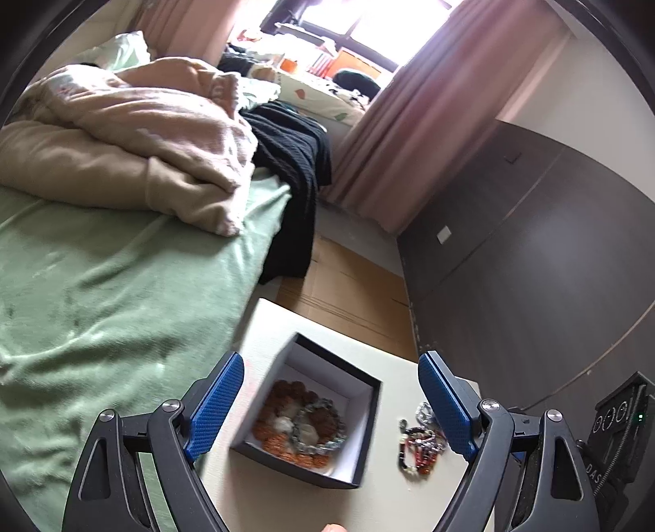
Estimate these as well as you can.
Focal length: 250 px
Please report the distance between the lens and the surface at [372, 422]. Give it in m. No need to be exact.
0.20 m
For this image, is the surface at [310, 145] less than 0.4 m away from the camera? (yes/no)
no
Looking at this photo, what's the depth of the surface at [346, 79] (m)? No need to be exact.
1.20 m
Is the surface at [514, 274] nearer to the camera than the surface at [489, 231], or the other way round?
the surface at [514, 274]
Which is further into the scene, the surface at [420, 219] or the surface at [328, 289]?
the surface at [420, 219]
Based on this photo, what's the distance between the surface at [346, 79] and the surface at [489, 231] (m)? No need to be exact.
1.25 m
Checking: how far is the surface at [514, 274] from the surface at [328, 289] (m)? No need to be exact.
0.75 m
